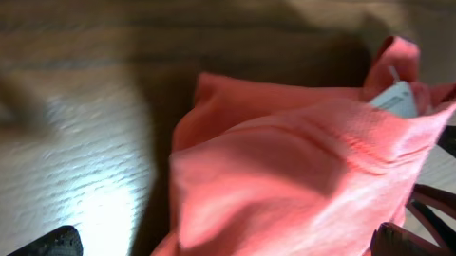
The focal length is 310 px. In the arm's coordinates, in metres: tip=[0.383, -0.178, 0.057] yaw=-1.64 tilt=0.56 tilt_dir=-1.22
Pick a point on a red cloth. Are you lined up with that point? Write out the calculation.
Red cloth: at (297, 160)
Spot straight below the gripper: (184, 198)
Gap right in the picture ~ 0.044 m
Gap up in the picture ~ 0.014 m
Picture right, in the arm's axes = (cos(yaw), sin(yaw)) = (cos(-1.64), sin(-1.64)) = (-0.069, -0.998)
Picture up, in the arm's axes = (-sin(yaw), cos(yaw)) = (0.998, -0.069)
Move = gap right * picture right + gap up * picture up = 0.044 * (-0.069, -0.998) + 0.014 * (0.998, -0.069) = (0.011, -0.045) m
Goal = tip + move = (0.383, -0.178) + (0.011, -0.045) = (0.394, -0.223) m
Length of the move = sqrt(0.011**2 + (-0.045)**2) = 0.046 m
Lined up (within 0.02 m)? 0.046 >= 0.02, so no
